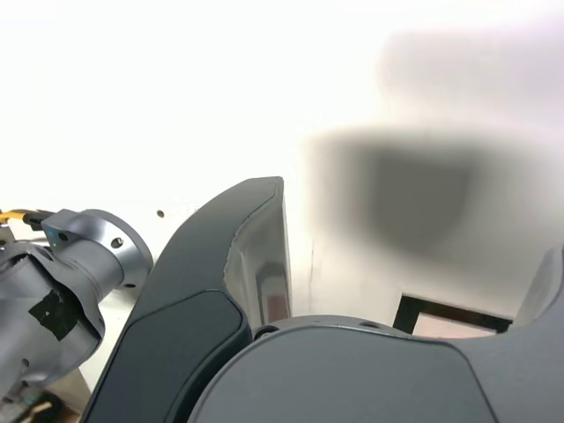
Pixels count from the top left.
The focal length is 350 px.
Can you tell me which is farther away, the surface at (151, 36) or the surface at (140, 338)?
1) the surface at (151, 36) 2) the surface at (140, 338)
Answer: 1)
Where along the depth axis is the surface at (20, 364), counting from the camera?
1) 59 centimeters 2) 27 centimeters
Answer: 2)
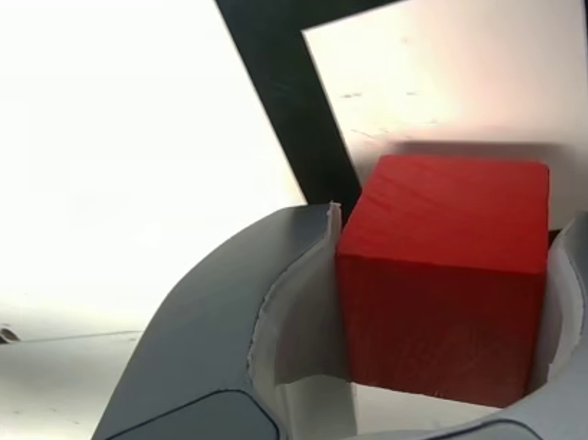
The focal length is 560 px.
Can you tell me which is farther away, the surface at (164, 377) or the surface at (263, 94)?
1) the surface at (164, 377) 2) the surface at (263, 94)
Answer: 2)
Where along the depth axis is the surface at (525, 56), counting from the camera?
1) 13 centimeters 2) 7 centimeters
Answer: 1)
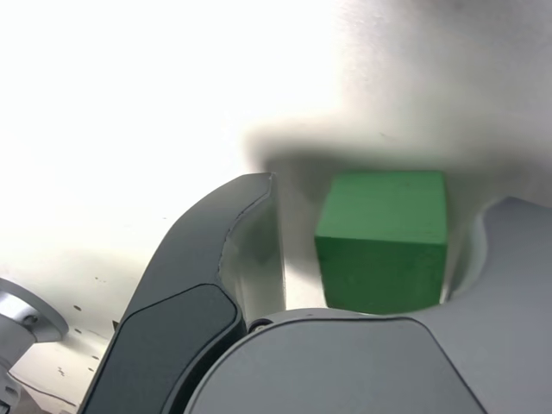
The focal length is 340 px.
Can you tell me which is farther away, the surface at (466, 204) or the surface at (311, 208)?
1) the surface at (466, 204) 2) the surface at (311, 208)
Answer: 2)
Where along the depth axis is the surface at (344, 397), counting from the camera?
1) 5 centimeters 2) 18 centimeters 3) 9 centimeters
Answer: 1)
